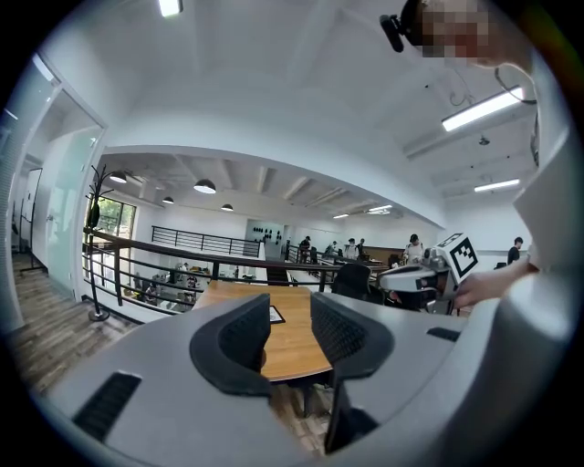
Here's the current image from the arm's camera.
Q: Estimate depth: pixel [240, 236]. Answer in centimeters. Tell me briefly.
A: The depth of pixel [240, 236] is 666.4 cm.
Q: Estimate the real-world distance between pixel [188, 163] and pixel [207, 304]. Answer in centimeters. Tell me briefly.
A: Pixel [188, 163] and pixel [207, 304] sit about 505.8 cm from each other.
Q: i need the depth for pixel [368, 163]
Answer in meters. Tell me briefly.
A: From where the picture was taken, pixel [368, 163] is about 2.041 m away.
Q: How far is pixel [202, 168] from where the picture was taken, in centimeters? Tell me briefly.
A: Measured from the camera, pixel [202, 168] is 430.8 cm away.
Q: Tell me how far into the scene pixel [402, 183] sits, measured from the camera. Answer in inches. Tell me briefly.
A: From where the picture was taken, pixel [402, 183] is about 92.3 in away.
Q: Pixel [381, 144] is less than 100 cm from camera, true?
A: no
